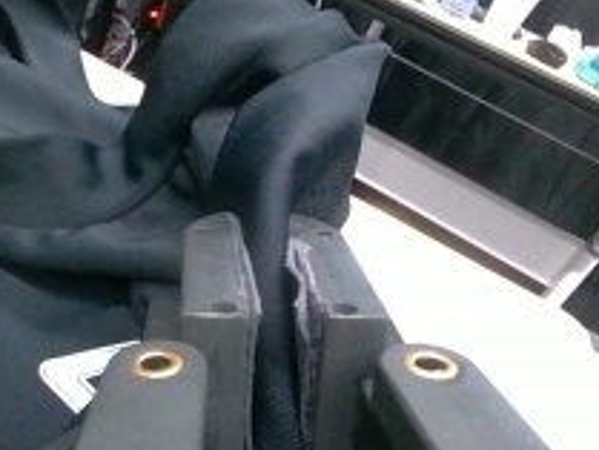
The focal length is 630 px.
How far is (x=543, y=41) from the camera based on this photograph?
4.009 feet

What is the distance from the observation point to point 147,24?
1984 mm

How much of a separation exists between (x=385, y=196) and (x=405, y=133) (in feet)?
0.60

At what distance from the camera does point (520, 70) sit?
1133 mm

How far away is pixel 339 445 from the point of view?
81 millimetres

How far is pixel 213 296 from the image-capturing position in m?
0.08

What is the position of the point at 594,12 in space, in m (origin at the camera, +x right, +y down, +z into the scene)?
(0.688, -0.501, 1.604)

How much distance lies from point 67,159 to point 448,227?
65.56 inches

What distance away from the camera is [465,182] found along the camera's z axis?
67.26 inches

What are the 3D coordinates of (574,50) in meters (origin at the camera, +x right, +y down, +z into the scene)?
(0.505, -0.325, 1.258)

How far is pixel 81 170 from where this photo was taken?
155 millimetres

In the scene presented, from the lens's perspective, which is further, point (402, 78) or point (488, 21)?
point (402, 78)

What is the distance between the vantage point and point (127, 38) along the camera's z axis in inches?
74.28

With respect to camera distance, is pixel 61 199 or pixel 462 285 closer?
pixel 61 199

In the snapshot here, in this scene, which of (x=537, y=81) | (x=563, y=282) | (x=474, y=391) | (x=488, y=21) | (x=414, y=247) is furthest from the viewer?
(x=563, y=282)

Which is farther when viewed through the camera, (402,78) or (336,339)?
(402,78)

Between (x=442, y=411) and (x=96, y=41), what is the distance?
1.95m

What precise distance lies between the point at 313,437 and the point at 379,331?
0.054ft

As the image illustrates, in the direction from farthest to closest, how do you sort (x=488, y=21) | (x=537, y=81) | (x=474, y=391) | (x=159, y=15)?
(x=159, y=15) → (x=488, y=21) → (x=537, y=81) → (x=474, y=391)

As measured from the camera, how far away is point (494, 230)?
1.73 m

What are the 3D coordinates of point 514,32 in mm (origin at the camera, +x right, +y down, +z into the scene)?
(416, -377, 1313)

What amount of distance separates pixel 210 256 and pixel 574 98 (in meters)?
1.15

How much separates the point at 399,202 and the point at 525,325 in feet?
4.43
